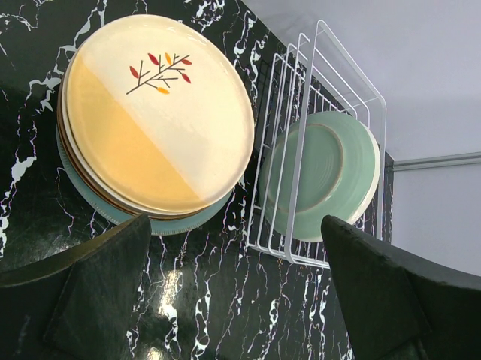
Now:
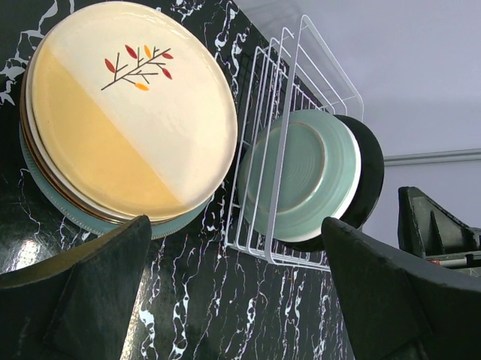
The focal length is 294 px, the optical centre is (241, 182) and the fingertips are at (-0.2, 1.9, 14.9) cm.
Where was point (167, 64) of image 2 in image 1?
[186, 70]
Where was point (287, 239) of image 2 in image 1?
[307, 239]
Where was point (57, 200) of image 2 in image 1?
[88, 195]
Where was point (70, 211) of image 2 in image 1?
[99, 205]
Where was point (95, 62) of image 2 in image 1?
[121, 69]
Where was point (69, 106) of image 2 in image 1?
[98, 109]
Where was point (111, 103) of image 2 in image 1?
[135, 105]
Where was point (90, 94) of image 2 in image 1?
[117, 97]
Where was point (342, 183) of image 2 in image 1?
[361, 182]
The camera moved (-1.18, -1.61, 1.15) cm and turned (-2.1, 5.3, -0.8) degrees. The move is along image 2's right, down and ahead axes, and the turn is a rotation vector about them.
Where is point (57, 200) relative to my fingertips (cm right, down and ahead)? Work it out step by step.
Match in image 1: (88, 195)
Lens distortion: small
With the camera's turn undone = (88, 195) rotated by (2.1, -5.3, 0.8) degrees = (52, 182)
Disparity in y = 182 - 200 = -18 px
Pixels from centre = 182 - 182 = 0 px
Depth = (focal length * move down - pixels from centre * move ahead) / disparity = (294 * (-1.61) - 0 * 1.15) / (-18) = (-473.34 - 0) / (-18) = -473.34 / (-18) = 26.3 cm
Right of the camera ~ -16.7 cm
Down from the camera ~ 1.6 cm
Offset = (right, down, depth) - fingertips = (-16.7, 1.6, 26.3) - (-0.2, 1.9, 14.9) = (-16.5, -0.3, 11.4) cm
Between the fingers? no
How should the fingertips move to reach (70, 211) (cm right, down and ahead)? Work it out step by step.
Match in image 1: (99, 205)
Lens distortion: small
With the camera's turn undone = (99, 205) rotated by (2.1, -5.3, 0.8) degrees = (64, 193)
Disparity in y = 193 - 211 = -18 px
Pixels from centre = 193 - 182 = 11 px
Depth = (focal length * move down - pixels from centre * move ahead) / disparity = (294 * (-1.61) - 11 * 1.15) / (-18) = (-473.34 - 12.65) / (-18) = -485.99 / (-18) = 27.0 cm
Right of the camera ~ -15.9 cm
Down from the camera ~ 2.7 cm
Offset = (right, down, depth) - fingertips = (-15.9, 2.7, 27.0) - (-0.2, 1.9, 14.9) = (-15.7, 0.8, 12.1) cm
Between the fingers? no
